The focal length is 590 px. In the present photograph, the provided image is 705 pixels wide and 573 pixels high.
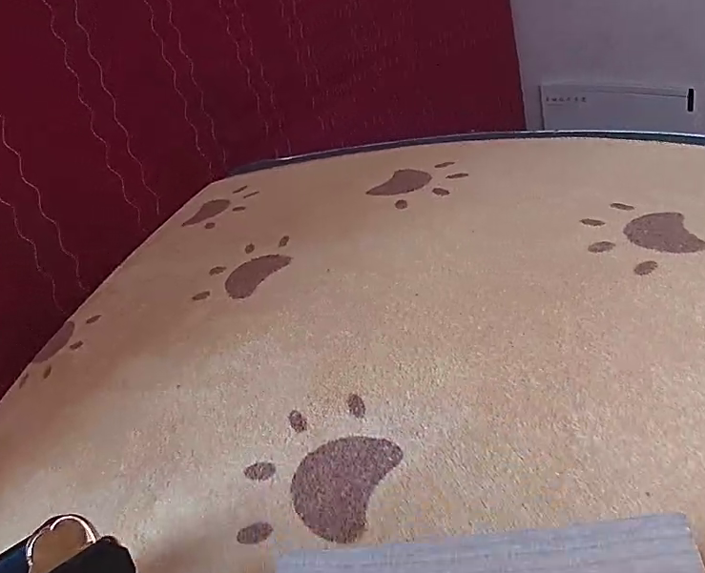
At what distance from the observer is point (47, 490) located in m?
0.243

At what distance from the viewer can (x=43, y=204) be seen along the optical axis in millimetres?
391

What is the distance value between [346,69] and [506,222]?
52.4 centimetres

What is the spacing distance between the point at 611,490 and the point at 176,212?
0.444m

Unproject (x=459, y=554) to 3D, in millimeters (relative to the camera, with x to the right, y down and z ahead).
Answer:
(20, 54, 108)

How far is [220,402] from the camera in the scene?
24.9 centimetres

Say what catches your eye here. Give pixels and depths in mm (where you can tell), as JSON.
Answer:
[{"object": "red curtain", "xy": [60, 51], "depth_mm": 396}, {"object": "ring", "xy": [57, 535]}]

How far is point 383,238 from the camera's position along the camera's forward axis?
12.82 inches

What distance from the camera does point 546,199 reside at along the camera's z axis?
31.5 cm

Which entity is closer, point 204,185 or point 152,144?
point 152,144

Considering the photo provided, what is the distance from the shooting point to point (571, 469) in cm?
16.5

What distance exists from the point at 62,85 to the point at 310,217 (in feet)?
0.773

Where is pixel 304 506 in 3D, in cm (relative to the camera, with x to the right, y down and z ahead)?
(-1.8, 7.2, 18.6)

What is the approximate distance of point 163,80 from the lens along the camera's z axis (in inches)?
19.25

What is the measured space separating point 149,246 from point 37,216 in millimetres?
97

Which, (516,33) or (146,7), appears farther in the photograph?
(516,33)

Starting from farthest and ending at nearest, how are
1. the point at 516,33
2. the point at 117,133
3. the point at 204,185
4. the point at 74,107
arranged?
the point at 516,33
the point at 204,185
the point at 117,133
the point at 74,107

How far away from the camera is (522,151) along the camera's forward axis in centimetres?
38.3
